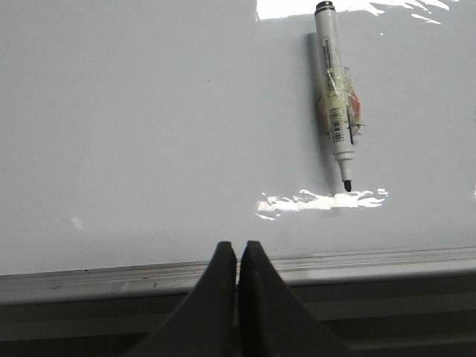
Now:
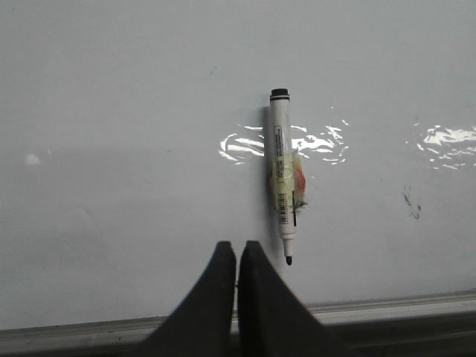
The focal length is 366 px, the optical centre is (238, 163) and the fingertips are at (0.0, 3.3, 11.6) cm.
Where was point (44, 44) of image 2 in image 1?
out of view
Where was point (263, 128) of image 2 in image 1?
[308, 54]
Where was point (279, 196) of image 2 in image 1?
[331, 111]
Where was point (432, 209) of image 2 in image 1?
out of view
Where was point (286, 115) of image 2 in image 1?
[334, 25]
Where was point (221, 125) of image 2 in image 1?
[262, 53]
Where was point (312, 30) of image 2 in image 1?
out of view
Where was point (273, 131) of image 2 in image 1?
[320, 45]
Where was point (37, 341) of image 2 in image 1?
[63, 286]
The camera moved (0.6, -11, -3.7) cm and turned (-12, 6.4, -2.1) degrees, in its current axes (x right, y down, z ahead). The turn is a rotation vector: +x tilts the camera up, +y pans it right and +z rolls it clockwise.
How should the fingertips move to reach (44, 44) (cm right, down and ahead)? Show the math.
Match in image 1: out of view, so can't triangulate
Depth by eye ~ 27.8 cm
Right of the camera ~ -14.5 cm
Down from the camera ~ -9.0 cm
From the fingertips = (right, down, depth) - fingertips = (-14.5, -9.0, 27.8) - (0.0, 3.3, 11.6) = (-14.5, -12.3, 16.2) cm
Is that point where the fingertips would close? no
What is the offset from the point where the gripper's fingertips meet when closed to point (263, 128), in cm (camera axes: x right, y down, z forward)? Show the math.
Match in image 1: (308, 54)
Lens distortion: small
Corrected for the turn = (308, 54) rotated by (12, -6.4, 2.1) degrees = (276, -32)
Disparity in y = -32 - 128 = -160 px
Pixels from centre = -32 - 163 = -195 px
Depth = (focal length * move down - pixels from centre * move ahead) / disparity = (366 * (-11) - (-195) * (-3.7)) / (-160) = (-4026 - 721.5) / (-160) = -4747.5 / (-160) = 29.7 cm
Right of the camera = (x - centre x) * depth / focal length = (263 - 238) * 29.7 / 366 = 2.0 cm
Down from the camera = (y - centre y) * depth / focal length = (128 - 163) * 29.7 / 366 = -2.8 cm
From the fingertips = (right, down, depth) - fingertips = (2.0, -2.8, 29.7) - (0.0, 3.3, 11.6) = (2.0, -6.1, 18.1) cm
Is that point where the fingertips would close? no
